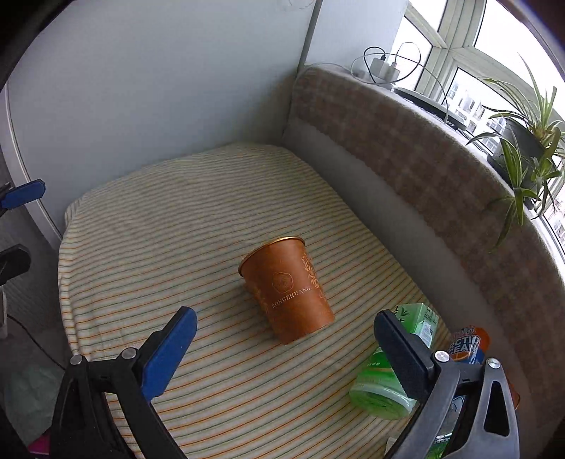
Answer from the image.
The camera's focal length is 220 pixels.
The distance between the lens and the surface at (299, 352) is 0.188 m.
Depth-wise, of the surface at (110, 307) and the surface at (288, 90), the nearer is the surface at (110, 307).
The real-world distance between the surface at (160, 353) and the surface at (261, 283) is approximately 0.121 m.
